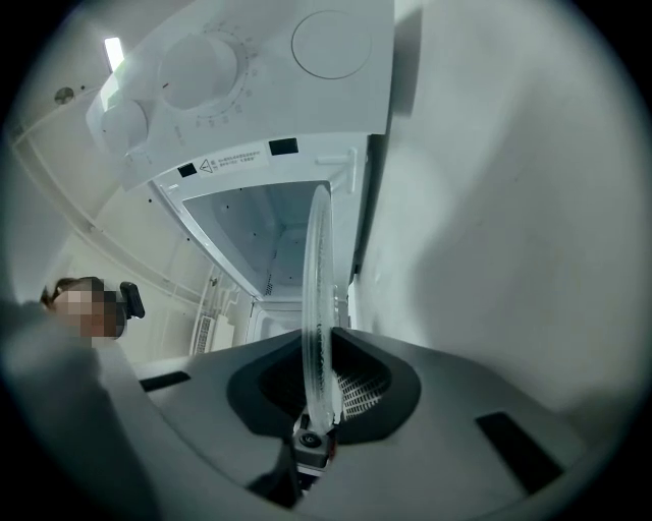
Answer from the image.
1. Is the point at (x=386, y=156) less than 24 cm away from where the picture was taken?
yes
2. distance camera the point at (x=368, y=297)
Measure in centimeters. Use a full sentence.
The point at (x=368, y=297) lies at roughly 23.6 cm from the camera.
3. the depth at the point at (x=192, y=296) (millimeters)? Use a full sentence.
Measured from the camera, the point at (x=192, y=296) is 2296 mm away.
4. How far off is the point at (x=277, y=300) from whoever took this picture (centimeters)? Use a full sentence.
Measured from the camera, the point at (x=277, y=300) is 36.4 cm away.
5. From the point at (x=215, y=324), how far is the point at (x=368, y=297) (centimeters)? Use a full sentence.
The real-world distance between the point at (x=215, y=324) and the point at (x=368, y=297) is approximately 321.2 cm.
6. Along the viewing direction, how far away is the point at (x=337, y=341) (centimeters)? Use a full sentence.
The point at (x=337, y=341) is at a depth of 9.5 cm.
